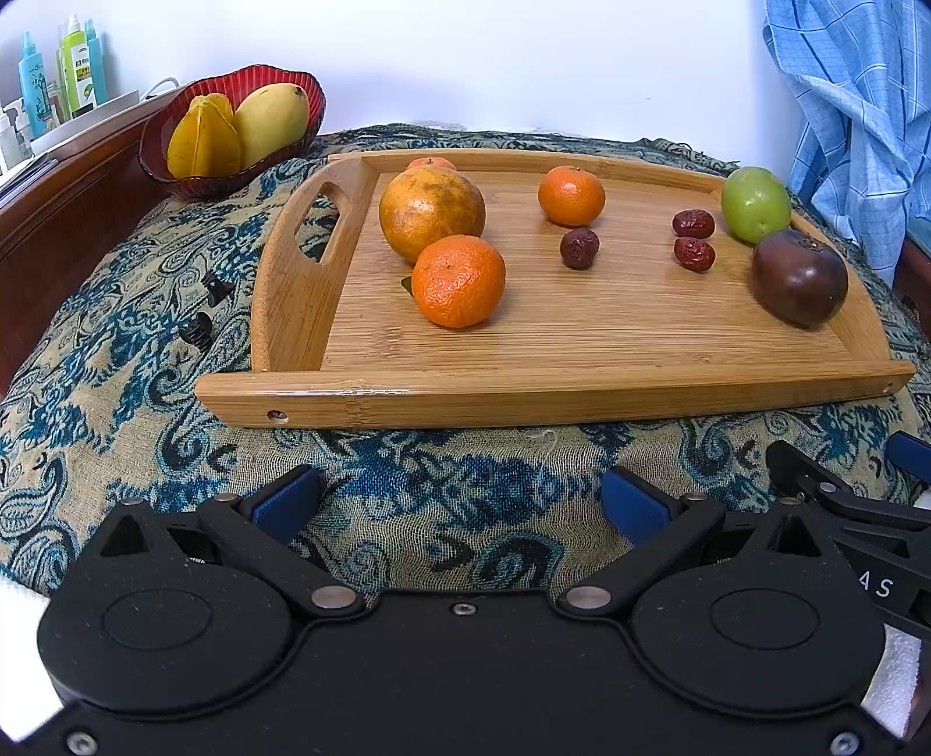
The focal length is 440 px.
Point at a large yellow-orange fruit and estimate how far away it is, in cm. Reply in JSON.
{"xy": [428, 203], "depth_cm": 19.0}
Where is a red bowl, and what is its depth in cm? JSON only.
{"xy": [237, 85], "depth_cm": 40.1}
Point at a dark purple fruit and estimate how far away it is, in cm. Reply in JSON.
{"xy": [796, 274], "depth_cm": 18.1}
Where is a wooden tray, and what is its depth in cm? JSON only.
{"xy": [632, 337], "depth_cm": 18.9}
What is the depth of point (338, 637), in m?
0.051
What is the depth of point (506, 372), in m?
0.147
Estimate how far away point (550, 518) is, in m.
0.139
